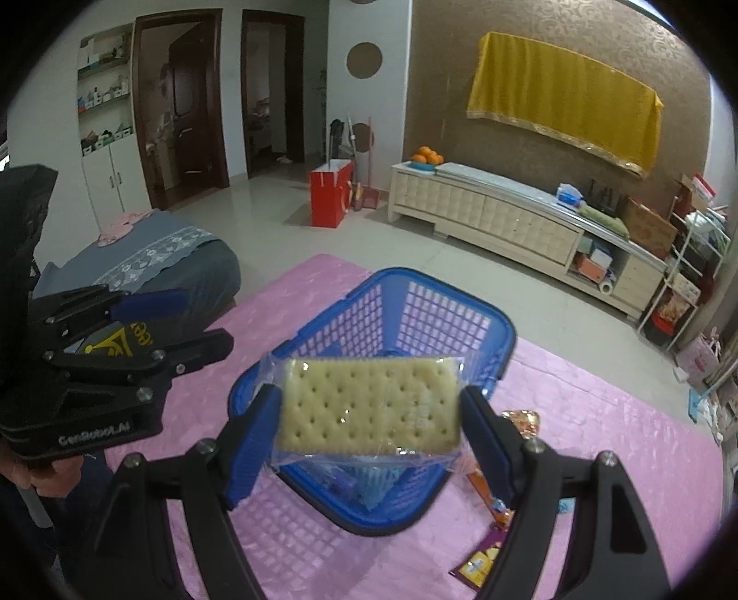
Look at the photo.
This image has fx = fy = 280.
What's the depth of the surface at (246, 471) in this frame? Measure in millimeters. 71
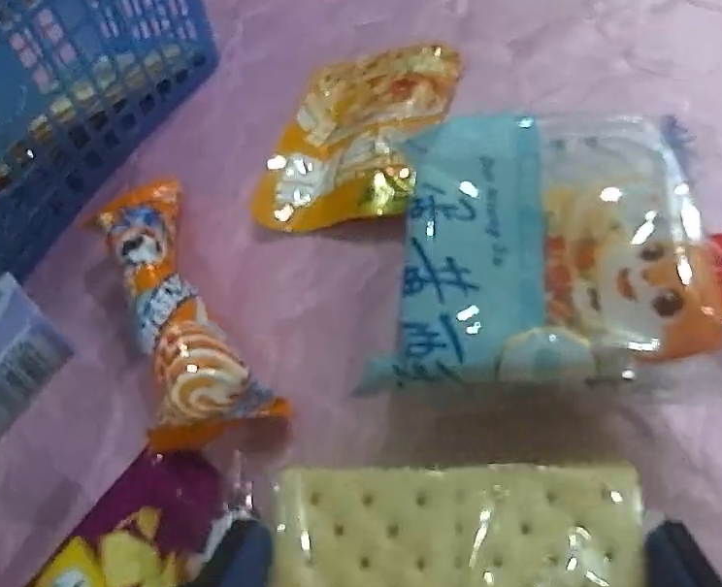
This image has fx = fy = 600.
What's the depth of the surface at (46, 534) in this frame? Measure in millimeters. 150
